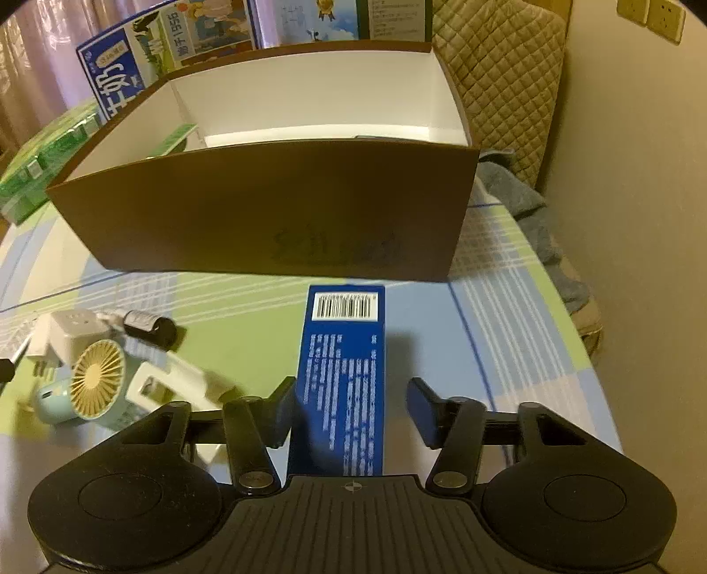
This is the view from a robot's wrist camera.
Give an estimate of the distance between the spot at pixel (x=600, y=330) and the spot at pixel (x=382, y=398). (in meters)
0.696 meters
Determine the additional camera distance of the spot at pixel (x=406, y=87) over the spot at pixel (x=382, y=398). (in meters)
0.203 meters
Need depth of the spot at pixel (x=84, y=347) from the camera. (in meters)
0.195 meters
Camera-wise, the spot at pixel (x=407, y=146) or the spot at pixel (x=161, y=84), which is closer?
The spot at pixel (x=407, y=146)
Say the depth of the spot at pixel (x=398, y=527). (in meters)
0.045 meters
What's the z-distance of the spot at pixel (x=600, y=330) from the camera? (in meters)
0.572 meters
